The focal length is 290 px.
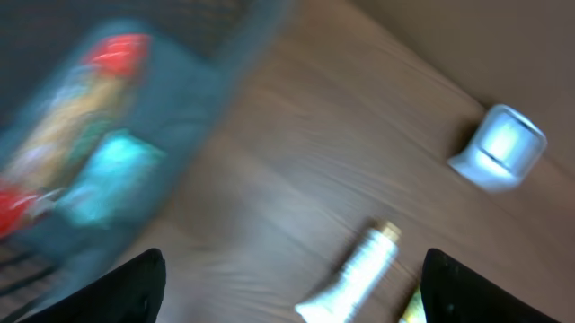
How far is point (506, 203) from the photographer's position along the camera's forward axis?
59.6 cm

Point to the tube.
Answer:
(355, 274)

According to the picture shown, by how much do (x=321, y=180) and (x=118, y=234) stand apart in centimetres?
32.6

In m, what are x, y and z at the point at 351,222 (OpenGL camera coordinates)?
(0.111, -0.106, -0.519)

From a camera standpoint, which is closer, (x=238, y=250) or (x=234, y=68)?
(x=238, y=250)

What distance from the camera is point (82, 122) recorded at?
387 mm

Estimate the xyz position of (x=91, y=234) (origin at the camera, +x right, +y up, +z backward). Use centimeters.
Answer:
(-27.7, -10.1, -40.5)

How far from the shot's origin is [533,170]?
0.62 meters

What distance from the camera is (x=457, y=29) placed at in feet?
1.70

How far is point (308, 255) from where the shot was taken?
493 mm

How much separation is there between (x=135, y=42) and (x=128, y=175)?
20.7 centimetres

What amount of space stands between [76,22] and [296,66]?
346 mm

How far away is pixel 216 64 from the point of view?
1.630 feet

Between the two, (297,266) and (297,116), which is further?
(297,116)

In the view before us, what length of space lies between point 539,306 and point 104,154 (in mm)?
833

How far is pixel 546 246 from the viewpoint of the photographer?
0.60 meters

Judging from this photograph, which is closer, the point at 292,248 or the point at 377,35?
the point at 292,248

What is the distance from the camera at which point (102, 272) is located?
0.40 metres
